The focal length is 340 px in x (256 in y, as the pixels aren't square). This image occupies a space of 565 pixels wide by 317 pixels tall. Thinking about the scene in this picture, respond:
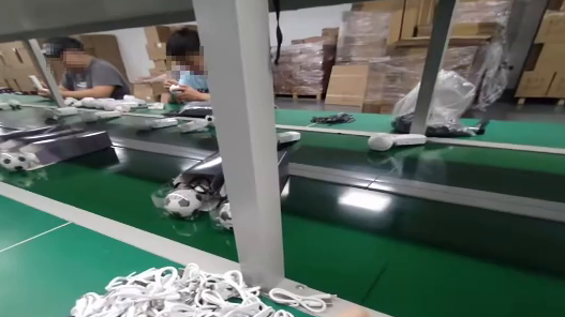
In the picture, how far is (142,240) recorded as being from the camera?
1.637ft

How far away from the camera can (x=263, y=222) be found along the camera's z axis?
0.327 metres

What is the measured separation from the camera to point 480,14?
464.1 centimetres

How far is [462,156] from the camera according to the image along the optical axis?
1039 mm

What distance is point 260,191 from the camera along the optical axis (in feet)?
1.011

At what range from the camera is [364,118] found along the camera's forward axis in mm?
1355

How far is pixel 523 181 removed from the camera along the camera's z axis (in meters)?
0.844

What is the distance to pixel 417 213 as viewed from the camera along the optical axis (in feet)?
3.394

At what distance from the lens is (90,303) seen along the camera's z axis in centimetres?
29.0
